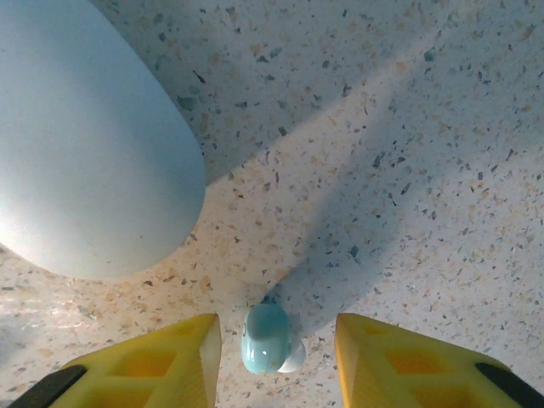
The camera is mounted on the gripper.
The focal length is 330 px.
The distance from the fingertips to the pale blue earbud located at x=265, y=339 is 0.2 in.
